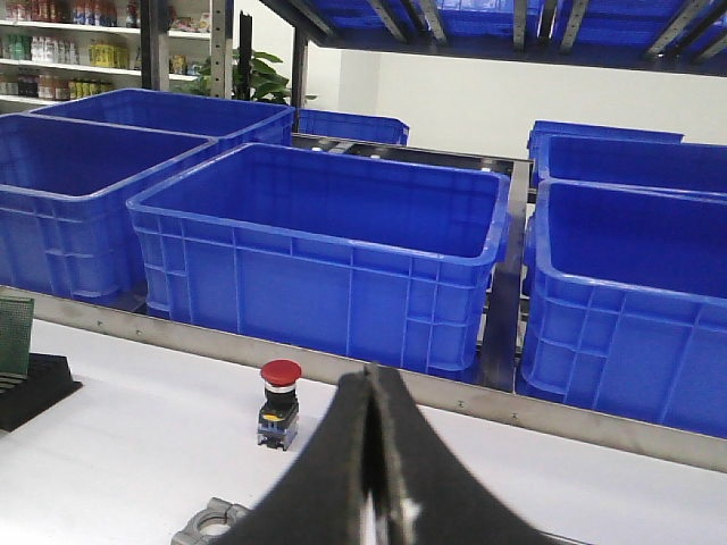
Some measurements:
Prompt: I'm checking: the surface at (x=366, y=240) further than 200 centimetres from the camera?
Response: No

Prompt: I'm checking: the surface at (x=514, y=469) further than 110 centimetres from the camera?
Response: No

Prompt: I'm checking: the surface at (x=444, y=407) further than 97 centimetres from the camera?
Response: No

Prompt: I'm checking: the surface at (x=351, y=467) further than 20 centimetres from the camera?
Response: No

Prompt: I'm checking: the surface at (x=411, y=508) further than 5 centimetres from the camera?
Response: Yes

